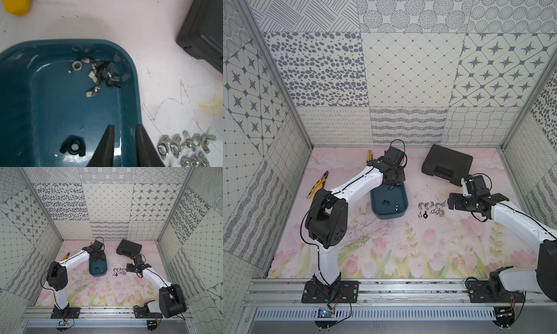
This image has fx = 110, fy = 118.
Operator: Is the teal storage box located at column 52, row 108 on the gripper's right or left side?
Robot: left
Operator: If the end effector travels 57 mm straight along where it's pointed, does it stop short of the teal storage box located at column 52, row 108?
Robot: yes
